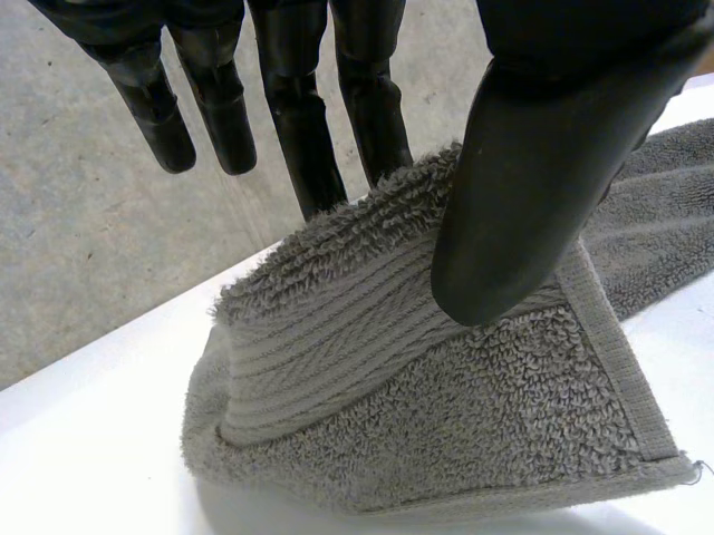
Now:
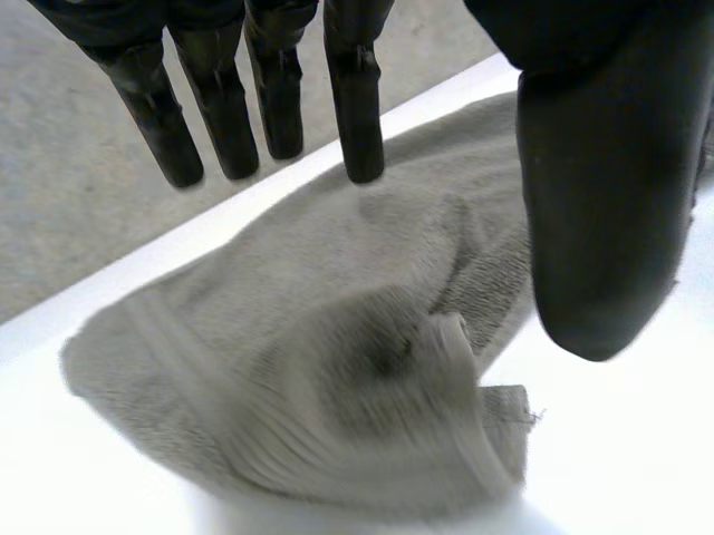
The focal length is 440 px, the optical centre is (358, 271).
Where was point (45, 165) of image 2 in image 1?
[45, 231]
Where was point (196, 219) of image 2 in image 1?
[200, 285]
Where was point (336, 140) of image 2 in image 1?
hidden
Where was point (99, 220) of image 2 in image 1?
[98, 287]
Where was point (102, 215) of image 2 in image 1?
[101, 282]
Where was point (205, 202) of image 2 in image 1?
[210, 268]
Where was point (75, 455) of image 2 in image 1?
out of view
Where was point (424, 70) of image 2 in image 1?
[437, 135]
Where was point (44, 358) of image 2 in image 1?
[15, 445]
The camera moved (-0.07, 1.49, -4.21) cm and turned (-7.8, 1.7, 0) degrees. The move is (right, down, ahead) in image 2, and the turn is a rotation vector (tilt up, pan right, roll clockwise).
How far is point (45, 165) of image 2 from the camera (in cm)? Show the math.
Same point in image 1: (45, 231)
Lens distortion: small
Without the rotation = (45, 231) rotated by (7.8, -1.7, 0) degrees = (18, 168)
Disparity in x = 18 - 45 = -27 px
Pixels from centre = 18 - 358 = -340 px
Depth = (focal length * move right - pixels from centre * move ahead) / disparity = (440 * (-0.07) - (-340) * (-4.21)) / (-27) = (-30.8 - 1431.4) / (-27) = -1462.2 / (-27) = 54.2 cm
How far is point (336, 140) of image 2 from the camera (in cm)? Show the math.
Same point in image 1: hidden, so can't triangulate
Depth ~ 75.6 cm
